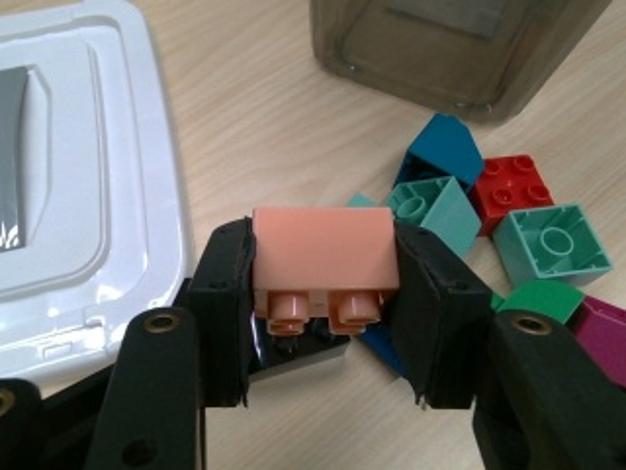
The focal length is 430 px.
Query: How much more distant from the viewpoint is the surface at x=599, y=104 than the salmon-pink brick at x=323, y=251?
Result: 0.159 m
Query: Depth reading at the surface at x=71, y=339?
Result: 0.164 m
Query: please estimate depth for the surface at x=26, y=73
Result: 0.233 m
Query: Find the distance between the surface at x=456, y=234 and the camera.
Result: 0.185 m
Query: Which of the surface at x=392, y=161 or the surface at x=147, y=216 is the shorter distance from the camera?
Result: the surface at x=147, y=216
Query: Estimate how far from the lens the surface at x=75, y=167 is.
Result: 0.206 m
